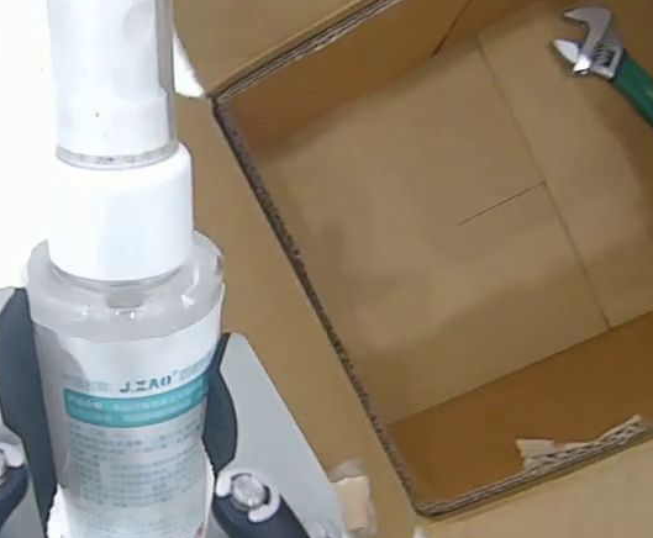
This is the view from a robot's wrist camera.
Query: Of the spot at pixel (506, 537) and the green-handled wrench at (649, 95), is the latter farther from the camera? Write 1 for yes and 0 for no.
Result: 1
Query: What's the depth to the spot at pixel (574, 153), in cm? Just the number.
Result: 48.5
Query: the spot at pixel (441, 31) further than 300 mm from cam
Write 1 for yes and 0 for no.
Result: 1
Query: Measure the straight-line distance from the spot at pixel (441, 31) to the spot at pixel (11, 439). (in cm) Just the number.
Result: 38.9
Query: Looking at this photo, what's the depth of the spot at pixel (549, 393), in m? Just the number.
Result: 0.409
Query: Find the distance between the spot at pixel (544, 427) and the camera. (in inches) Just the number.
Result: 14.3
